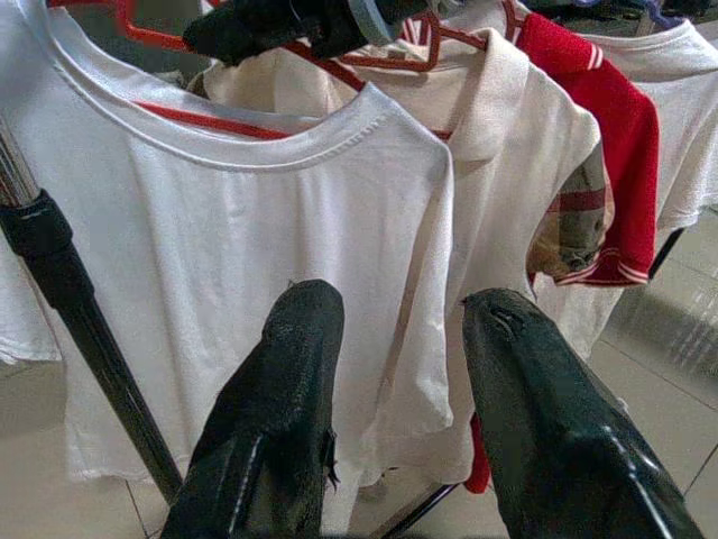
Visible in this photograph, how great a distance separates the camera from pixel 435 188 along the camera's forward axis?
1.025 ft

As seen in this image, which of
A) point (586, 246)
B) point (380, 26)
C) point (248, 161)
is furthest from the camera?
point (586, 246)

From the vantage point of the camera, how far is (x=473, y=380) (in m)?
0.09

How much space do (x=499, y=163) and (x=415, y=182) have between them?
112mm

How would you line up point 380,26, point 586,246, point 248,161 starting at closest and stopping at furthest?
point 380,26 → point 248,161 → point 586,246

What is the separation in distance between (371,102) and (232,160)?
0.330 ft

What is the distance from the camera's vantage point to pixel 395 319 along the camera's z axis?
1.270ft

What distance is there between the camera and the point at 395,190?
1.040ft

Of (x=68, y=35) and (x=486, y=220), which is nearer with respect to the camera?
(x=68, y=35)

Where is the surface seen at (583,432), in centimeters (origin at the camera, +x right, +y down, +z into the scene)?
(3.0, 2.1, 6.1)

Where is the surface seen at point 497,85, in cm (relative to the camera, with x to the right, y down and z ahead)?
(9.8, -13.4, 32.9)

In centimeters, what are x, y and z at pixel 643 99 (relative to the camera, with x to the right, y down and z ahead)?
(23.4, -14.3, 37.7)

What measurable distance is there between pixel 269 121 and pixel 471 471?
0.49 meters

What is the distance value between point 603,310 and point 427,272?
49.2 centimetres

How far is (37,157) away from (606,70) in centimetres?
42.6

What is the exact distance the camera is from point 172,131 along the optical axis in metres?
0.30

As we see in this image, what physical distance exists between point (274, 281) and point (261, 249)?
0.03 metres

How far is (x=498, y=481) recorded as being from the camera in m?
0.08

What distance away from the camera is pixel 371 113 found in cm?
28.4

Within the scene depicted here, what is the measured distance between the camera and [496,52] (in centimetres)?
31.1

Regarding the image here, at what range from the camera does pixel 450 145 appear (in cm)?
36.2

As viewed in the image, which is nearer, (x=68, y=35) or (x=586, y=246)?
(x=68, y=35)

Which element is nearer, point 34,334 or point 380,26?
point 380,26
